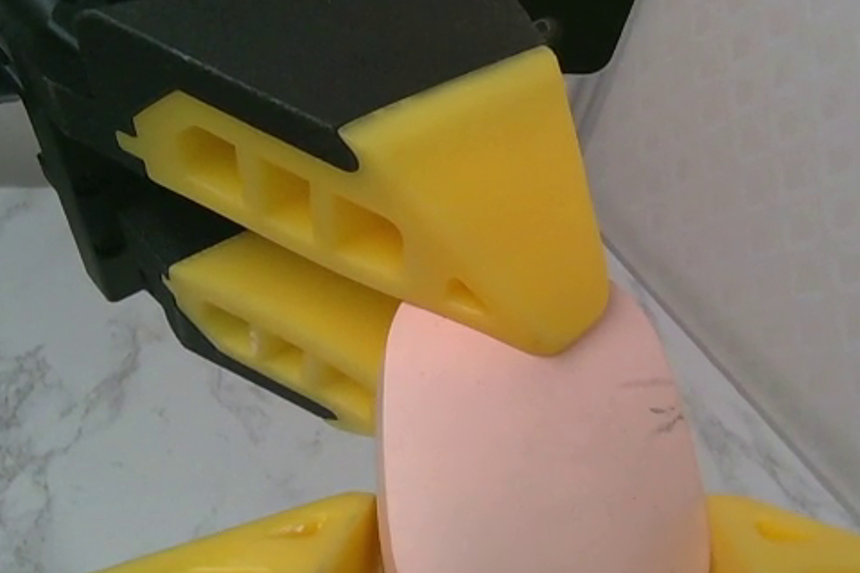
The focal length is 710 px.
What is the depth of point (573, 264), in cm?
9.4
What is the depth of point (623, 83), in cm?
85.6
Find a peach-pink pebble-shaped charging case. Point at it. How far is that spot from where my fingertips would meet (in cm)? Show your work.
Where the fingertips would meet: pixel (538, 526), depth ~ 9.3 cm
Peach-pink pebble-shaped charging case: pixel (544, 537), depth ~ 8.2 cm
Forward = object depth - fingertip depth = 8.2 - 9.3 = -1.1 cm
Right of the fingertips ~ 0.1 cm
Down from the fingertips ~ -0.3 cm
Distance = sqrt(forward**2 + right**2 + down**2) = sqrt((-1.1)**2 + 0.1**2 + (-0.3)**2) = 1.1 cm
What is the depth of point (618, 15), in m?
0.169
